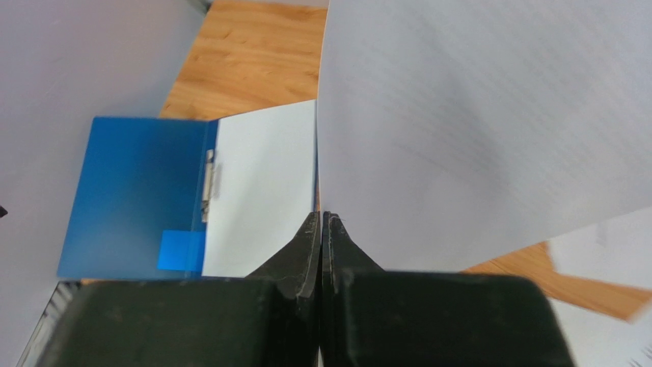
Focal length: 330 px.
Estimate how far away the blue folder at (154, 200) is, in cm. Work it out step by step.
Real size ~ 24.8 cm
Opposite edges: (76, 192), (201, 206)
Size in the image = sqrt((201 - 76)**2 + (206 - 192)**2) = 126 px
Distance = focal length * real size / size in the image = 330 * 24.8 / 126 = 65.0 cm
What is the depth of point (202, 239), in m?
0.594
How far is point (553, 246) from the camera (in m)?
0.370
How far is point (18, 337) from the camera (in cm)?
71.9
